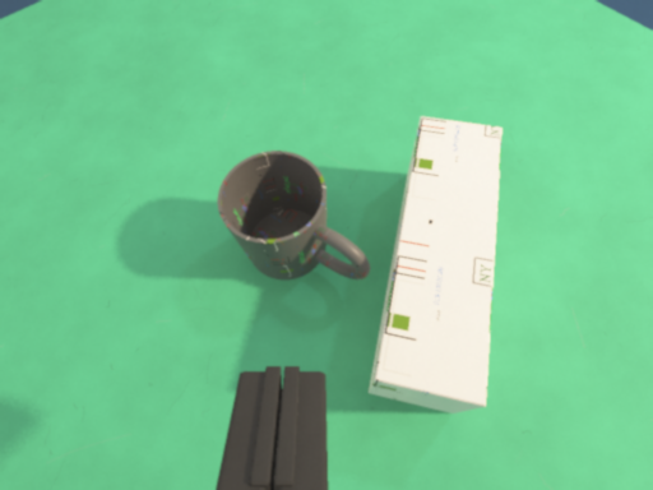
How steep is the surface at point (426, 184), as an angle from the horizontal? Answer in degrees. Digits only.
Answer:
0
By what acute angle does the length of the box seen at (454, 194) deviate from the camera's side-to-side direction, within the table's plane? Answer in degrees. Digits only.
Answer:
77
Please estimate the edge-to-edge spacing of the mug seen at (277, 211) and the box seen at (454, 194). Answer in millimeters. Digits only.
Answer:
15
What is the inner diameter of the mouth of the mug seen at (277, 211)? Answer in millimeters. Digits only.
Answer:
67
